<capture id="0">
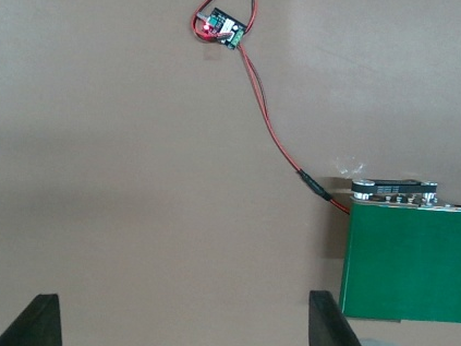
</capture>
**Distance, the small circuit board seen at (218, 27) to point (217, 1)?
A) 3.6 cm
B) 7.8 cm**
A)

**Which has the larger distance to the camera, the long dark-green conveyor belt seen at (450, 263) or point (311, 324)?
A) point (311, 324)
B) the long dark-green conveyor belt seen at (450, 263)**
B)

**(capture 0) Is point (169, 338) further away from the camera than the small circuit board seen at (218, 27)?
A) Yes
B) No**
A)

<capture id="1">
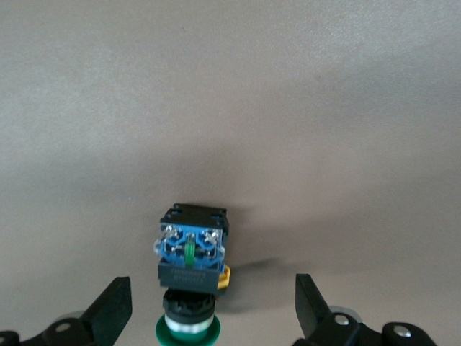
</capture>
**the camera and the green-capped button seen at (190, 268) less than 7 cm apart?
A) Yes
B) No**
B)

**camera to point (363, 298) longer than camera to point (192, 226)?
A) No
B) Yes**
B)

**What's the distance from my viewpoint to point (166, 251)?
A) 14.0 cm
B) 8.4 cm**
A)

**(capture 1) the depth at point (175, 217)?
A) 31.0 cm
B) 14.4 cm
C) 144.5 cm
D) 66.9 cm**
B)

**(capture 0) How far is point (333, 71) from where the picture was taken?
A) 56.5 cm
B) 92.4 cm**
A)

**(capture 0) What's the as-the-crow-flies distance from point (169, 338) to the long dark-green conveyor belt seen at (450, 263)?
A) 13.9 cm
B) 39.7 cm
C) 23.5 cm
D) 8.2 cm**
B)

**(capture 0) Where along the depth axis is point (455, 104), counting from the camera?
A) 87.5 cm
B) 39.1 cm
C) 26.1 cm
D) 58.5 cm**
D)

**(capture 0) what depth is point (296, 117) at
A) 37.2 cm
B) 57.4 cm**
B)

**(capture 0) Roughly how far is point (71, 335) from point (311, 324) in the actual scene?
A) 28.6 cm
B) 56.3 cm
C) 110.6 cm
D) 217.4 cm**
B)

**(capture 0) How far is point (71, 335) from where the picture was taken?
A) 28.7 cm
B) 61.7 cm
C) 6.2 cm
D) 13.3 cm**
B)

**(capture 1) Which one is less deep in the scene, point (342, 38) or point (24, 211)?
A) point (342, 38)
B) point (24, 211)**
A)

